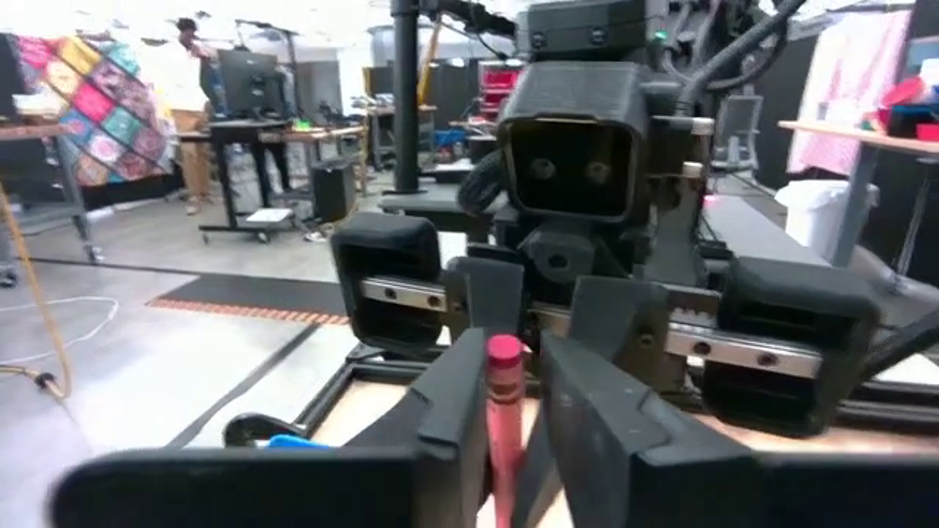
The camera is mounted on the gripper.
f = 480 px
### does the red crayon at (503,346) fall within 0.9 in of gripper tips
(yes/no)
Yes

